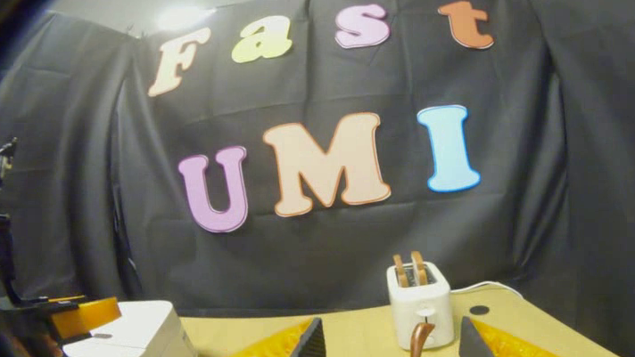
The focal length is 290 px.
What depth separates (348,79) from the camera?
0.92m

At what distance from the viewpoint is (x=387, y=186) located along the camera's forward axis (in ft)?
2.84

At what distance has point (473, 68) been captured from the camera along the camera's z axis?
0.85 meters

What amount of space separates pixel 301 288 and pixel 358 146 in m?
0.55

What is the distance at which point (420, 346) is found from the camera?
12.87 inches

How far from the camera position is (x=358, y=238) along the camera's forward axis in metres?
0.87

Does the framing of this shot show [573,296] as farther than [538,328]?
Yes

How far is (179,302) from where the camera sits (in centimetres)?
92.4

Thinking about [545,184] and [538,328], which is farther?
[545,184]

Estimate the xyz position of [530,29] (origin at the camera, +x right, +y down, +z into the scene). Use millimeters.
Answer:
(781, -741, 780)

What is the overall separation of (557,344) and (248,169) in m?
1.01

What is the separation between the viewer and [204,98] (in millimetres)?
991

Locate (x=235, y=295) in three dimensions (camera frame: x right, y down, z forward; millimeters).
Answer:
(-318, 447, 916)

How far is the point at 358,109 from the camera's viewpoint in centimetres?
90.5

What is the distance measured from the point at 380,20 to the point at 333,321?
1.18 metres

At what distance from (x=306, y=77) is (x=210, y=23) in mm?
615

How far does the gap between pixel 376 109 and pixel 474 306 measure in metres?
0.74

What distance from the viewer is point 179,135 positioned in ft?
3.27

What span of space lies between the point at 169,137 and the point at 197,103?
0.577 ft

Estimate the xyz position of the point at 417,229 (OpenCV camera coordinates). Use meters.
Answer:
(0.309, 0.179, 0.838)
